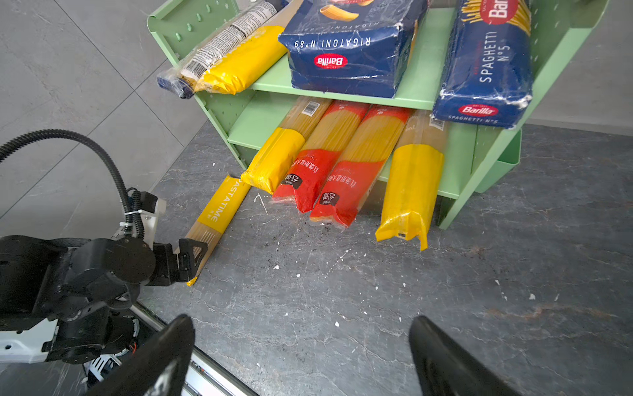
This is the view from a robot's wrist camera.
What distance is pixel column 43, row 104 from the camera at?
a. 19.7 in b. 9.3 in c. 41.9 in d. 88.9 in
a. 19.7 in

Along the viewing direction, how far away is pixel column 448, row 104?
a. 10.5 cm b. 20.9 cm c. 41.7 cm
b. 20.9 cm

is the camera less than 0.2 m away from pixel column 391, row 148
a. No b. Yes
a. No

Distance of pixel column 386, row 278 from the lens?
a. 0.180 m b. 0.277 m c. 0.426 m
c. 0.426 m

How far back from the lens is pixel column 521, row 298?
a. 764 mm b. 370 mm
b. 370 mm

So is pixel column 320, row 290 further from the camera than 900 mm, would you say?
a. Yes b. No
b. No

